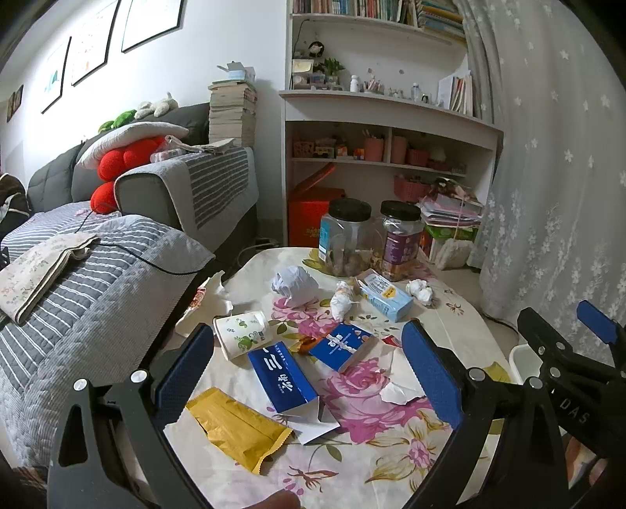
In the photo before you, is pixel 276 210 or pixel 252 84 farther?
pixel 276 210

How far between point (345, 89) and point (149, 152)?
3.359ft

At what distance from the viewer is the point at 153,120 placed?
2.986 ft

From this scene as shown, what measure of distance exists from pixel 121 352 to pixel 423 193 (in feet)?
4.462

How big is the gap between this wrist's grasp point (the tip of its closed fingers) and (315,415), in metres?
0.193

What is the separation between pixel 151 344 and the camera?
0.333 meters

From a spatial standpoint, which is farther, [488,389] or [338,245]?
[338,245]

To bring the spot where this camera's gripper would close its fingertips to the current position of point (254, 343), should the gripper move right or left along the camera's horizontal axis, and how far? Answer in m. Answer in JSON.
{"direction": "left", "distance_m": 0.080}

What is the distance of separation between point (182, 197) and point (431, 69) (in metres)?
1.494

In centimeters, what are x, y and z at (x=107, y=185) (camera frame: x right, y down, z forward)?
(-73.7, -26.9, 62.1)

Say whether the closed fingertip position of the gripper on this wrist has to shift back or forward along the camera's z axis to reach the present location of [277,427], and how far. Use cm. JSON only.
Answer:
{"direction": "forward", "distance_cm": 11.3}

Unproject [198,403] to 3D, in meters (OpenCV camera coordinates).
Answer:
(-0.146, 0.192, 0.254)

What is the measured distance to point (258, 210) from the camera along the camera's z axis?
1382 mm

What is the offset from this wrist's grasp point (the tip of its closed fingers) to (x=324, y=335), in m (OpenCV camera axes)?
(0.027, 0.094, 0.261)

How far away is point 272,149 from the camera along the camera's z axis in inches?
47.91

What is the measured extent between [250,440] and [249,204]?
1051 millimetres

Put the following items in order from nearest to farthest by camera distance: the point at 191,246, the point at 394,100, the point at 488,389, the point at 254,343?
the point at 488,389, the point at 254,343, the point at 191,246, the point at 394,100

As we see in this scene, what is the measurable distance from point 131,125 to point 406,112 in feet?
3.453

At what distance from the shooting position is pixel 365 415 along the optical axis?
26.6 centimetres

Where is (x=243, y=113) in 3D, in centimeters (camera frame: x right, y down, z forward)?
(-30.1, -67.9, 95.0)

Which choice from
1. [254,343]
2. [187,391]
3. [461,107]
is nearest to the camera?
[187,391]

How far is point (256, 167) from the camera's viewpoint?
1.263 meters

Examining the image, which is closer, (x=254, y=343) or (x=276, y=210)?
(x=254, y=343)

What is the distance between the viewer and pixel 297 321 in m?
0.430

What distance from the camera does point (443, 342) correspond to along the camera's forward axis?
14.58 inches

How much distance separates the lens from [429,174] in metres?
1.225

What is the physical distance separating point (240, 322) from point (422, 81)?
1534 mm
